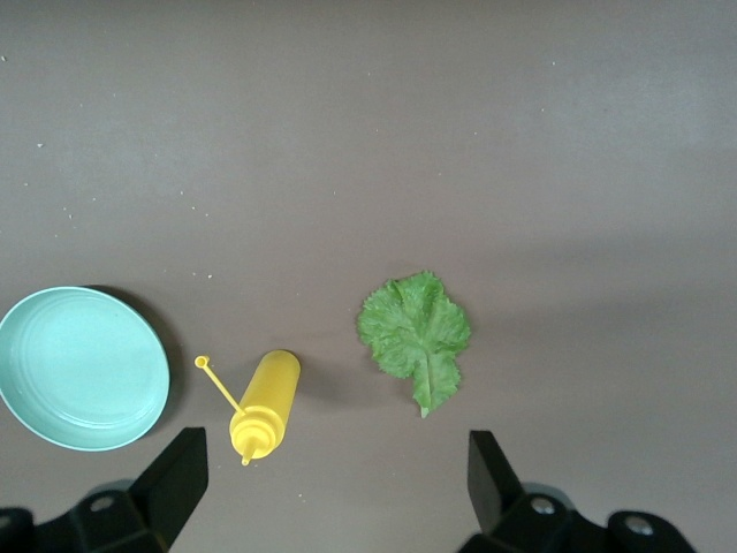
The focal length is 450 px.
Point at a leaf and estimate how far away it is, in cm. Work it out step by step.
Position in the image: (416, 331)
Edge pixels: (382, 287), (457, 386)
Span in the image = sqrt((457 - 382)^2 + (386 - 287)^2) = 124 px
Actual span: about 14.4 cm
Depth = focal length * actual span / span in the image = 450 * 14.4 / 124 = 52.3 cm
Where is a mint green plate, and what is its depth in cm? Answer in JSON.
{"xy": [83, 362], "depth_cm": 51.8}
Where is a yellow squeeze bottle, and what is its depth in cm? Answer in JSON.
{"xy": [259, 419], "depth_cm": 37.5}
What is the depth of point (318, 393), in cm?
52.9
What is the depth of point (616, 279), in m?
0.496
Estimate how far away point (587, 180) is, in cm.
47.4
